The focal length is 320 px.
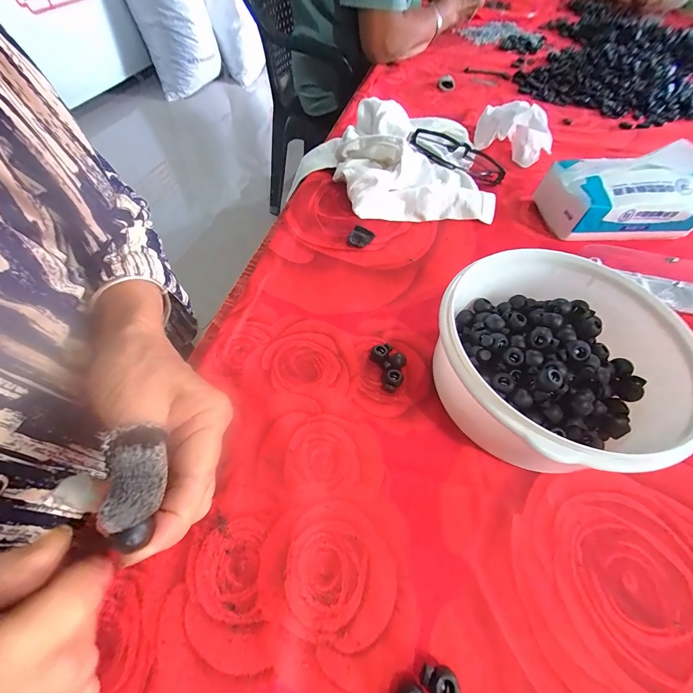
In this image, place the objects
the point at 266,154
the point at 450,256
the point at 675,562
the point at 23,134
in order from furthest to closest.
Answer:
the point at 266,154, the point at 450,256, the point at 675,562, the point at 23,134

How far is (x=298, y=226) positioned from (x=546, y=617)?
15.17 inches

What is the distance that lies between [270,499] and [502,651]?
158 mm

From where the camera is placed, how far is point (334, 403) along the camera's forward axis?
0.829 ft

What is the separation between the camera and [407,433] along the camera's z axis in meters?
0.244

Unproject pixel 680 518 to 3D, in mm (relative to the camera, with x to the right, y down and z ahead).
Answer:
(226, 116, 214)

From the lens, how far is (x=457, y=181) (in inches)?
15.76

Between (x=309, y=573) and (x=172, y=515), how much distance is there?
0.094 m

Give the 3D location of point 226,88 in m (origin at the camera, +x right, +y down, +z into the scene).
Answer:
(-0.631, -1.359, 1.666)

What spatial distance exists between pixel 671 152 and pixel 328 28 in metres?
0.688

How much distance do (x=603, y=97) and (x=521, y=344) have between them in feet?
1.990

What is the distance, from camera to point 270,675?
166 mm

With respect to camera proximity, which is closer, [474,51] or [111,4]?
[474,51]

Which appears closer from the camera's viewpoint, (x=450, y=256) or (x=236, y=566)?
(x=236, y=566)

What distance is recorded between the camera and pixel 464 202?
1.233 feet

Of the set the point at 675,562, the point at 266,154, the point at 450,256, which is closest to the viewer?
the point at 675,562

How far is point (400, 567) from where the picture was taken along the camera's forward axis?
0.198m

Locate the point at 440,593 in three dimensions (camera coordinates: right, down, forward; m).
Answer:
(0.057, 0.149, 0.191)

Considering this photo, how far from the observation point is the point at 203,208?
2.082 meters

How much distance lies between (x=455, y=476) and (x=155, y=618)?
19.8 centimetres

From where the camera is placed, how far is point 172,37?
50.92 inches

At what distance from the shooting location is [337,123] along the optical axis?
510 mm

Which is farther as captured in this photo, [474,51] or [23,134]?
[474,51]
